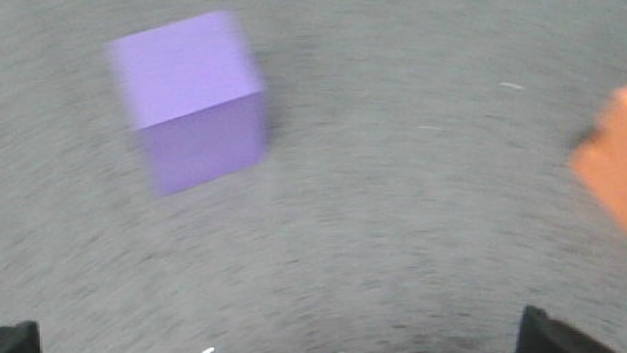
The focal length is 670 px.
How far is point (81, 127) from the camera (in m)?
0.394
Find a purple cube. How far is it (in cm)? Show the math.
Pixel: (187, 74)
Opposite edges: (169, 25), (222, 174)
Size in the image = sqrt((222 - 169)**2 + (174 - 25)**2) = 158 px
Physical size ~ 8.2 cm
Depth = focal length * physical size / size in the image = 670 * 8.2 / 158 = 34.8 cm
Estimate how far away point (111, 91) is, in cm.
40.7
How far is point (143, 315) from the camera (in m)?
0.332
